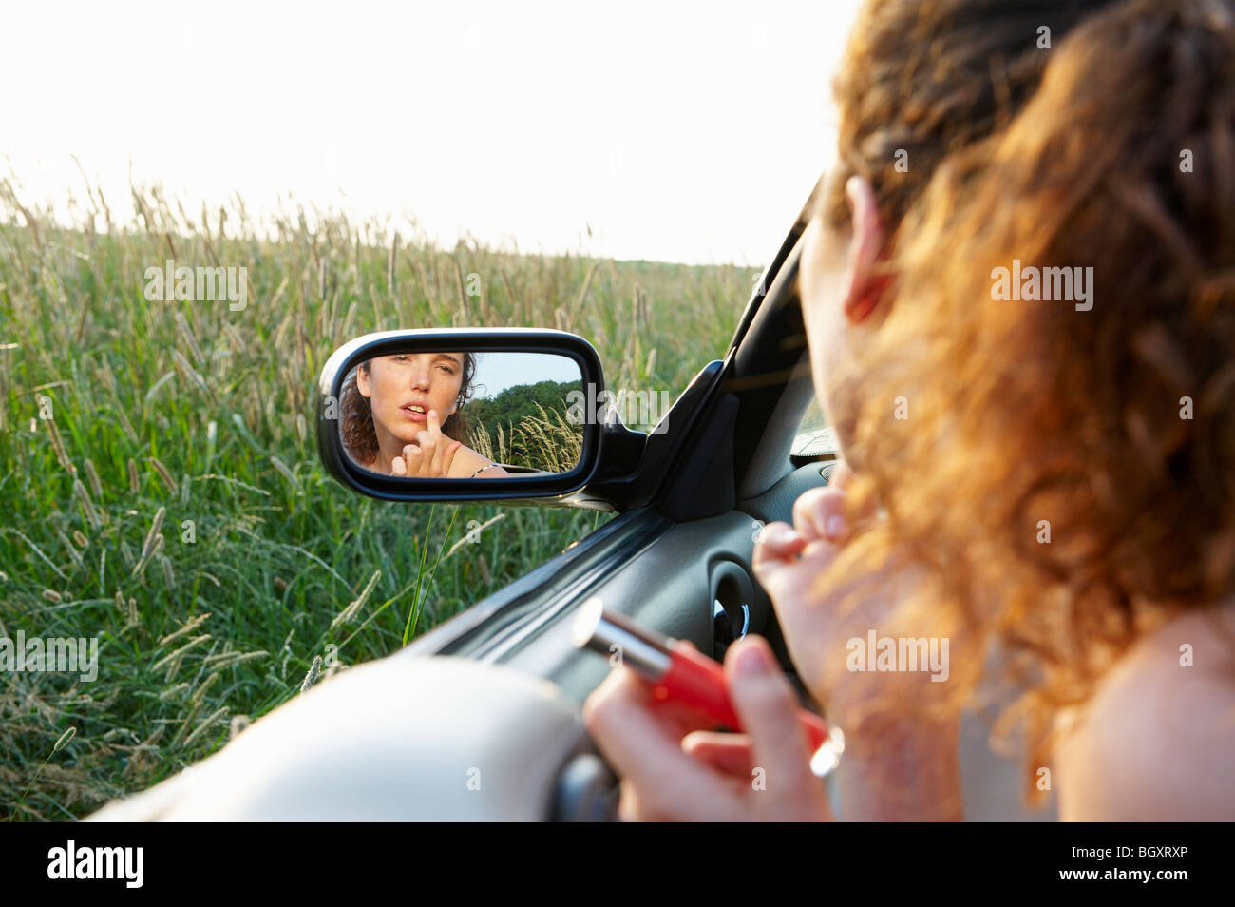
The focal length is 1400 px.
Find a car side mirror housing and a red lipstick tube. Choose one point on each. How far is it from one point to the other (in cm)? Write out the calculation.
Car side mirror housing: pixel (462, 414), depth ~ 88.1 cm
Red lipstick tube: pixel (687, 675), depth ~ 52.9 cm
Gap in the image plane ~ 16.4 cm
Depth gap = 88.1 - 52.9 = 35.2 cm
Distance = sqrt(gap in the image plane**2 + depth gap**2) = sqrt(16.4**2 + 35.2**2) = 38.8 cm
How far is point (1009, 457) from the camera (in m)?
0.462
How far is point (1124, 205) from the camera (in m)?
0.437
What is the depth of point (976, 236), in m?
0.466
